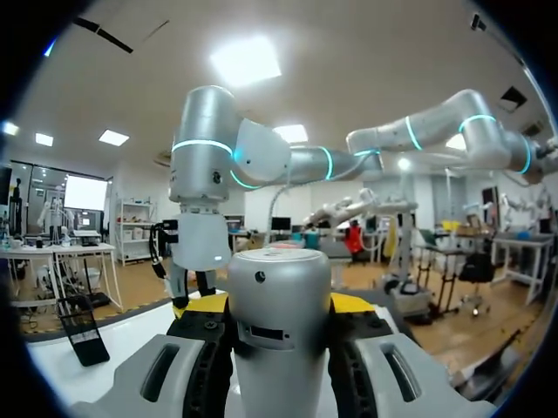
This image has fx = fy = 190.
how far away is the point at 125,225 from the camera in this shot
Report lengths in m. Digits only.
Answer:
3.40
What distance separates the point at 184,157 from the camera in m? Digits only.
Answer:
0.22
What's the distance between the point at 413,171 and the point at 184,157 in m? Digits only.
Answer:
5.72
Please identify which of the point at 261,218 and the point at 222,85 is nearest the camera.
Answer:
point at 222,85
